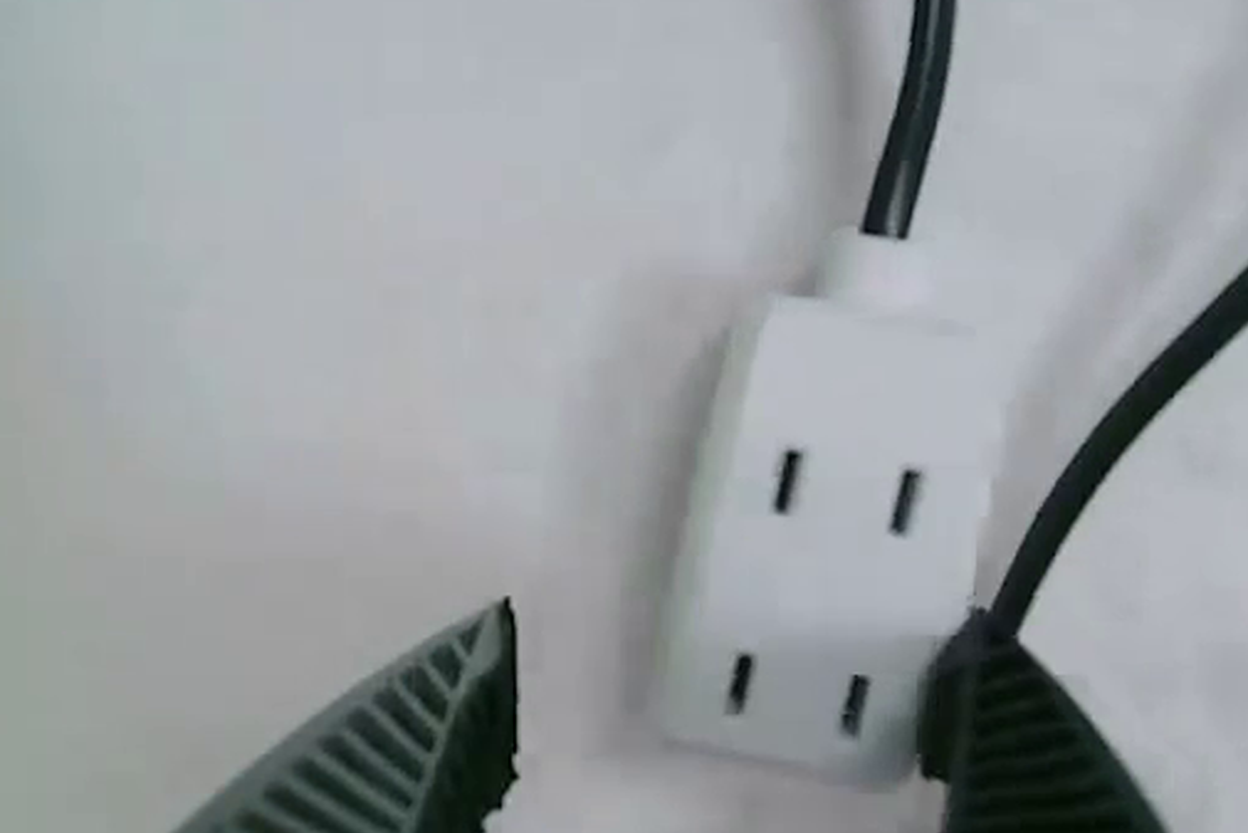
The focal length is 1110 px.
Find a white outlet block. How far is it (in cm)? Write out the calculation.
Location: (841, 549)
Endpoints: (779, 762), (886, 317)
Size in pixels = √((886 - 779)² + (762 - 317)²) = 458 px
Physical size ≈ 5.3 cm
Depth = focal length · physical size / size in pixels = 1110 · 5.3 / 458 = 12.8 cm
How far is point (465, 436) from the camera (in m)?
0.14
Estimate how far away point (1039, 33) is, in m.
0.13
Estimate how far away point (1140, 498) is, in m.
0.13
